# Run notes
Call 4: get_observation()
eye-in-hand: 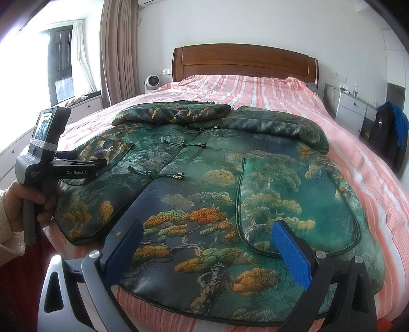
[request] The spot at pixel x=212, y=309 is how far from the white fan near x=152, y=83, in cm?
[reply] approximately 221.8 cm
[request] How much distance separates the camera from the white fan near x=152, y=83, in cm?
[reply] approximately 172.6 cm
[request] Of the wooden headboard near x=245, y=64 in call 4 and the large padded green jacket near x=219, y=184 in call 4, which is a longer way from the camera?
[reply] the wooden headboard
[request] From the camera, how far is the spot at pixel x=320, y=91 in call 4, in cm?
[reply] approximately 131.9 cm
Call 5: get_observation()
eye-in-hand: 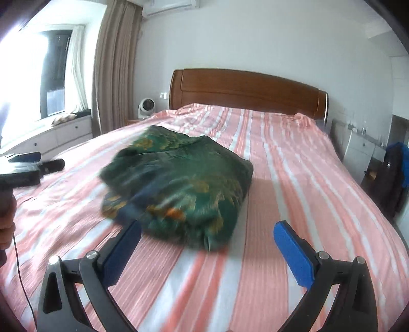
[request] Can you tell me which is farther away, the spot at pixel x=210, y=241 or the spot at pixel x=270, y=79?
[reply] the spot at pixel x=270, y=79
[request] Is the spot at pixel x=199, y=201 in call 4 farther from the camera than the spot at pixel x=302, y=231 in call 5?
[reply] nope
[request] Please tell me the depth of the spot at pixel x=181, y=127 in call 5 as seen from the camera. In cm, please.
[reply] approximately 85.8 cm
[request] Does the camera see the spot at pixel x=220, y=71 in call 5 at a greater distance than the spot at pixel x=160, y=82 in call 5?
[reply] nope
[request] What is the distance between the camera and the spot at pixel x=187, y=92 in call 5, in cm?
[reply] approximately 141.9 cm
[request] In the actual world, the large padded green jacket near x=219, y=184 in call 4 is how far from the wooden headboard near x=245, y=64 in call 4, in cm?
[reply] approximately 171.3 cm
